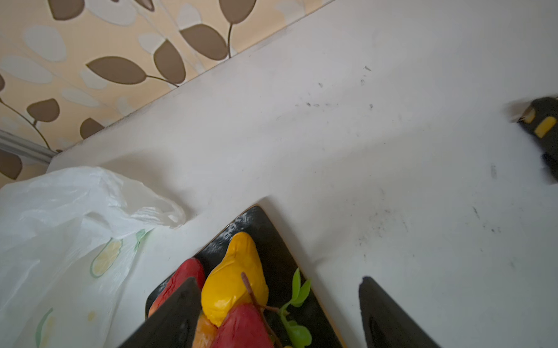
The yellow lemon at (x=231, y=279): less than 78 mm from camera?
no
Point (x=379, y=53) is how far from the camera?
324 mm
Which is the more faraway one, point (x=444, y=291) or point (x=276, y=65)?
point (x=276, y=65)
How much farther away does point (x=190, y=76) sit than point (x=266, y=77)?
108 mm
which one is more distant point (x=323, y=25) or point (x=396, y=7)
point (x=323, y=25)
